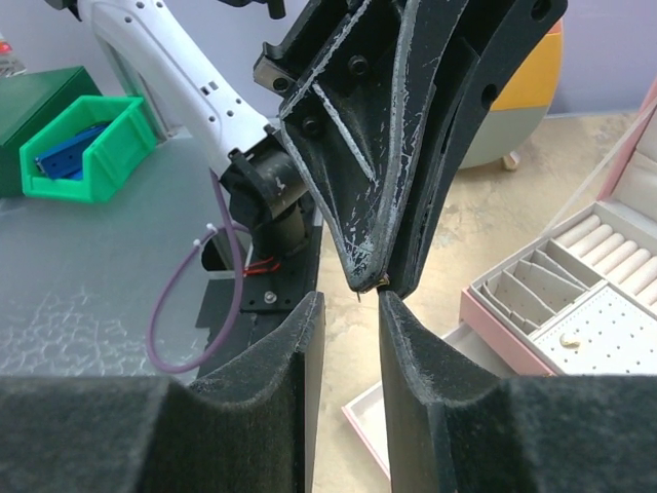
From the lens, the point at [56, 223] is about 658 millimetres away.
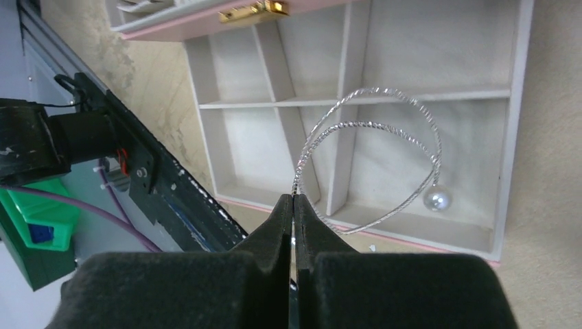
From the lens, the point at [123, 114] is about 383 millimetres away.
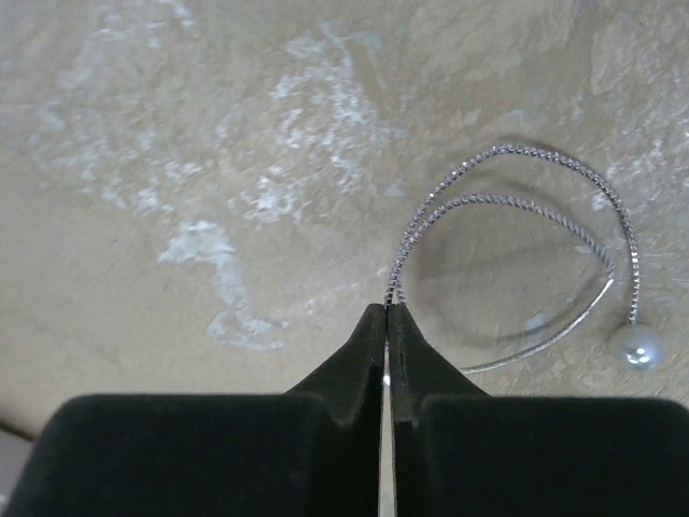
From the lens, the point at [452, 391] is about 78 millimetres away.
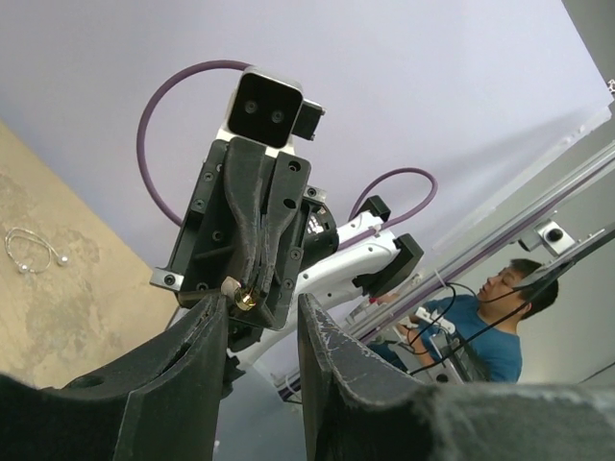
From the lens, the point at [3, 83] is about 705 millimetres away.
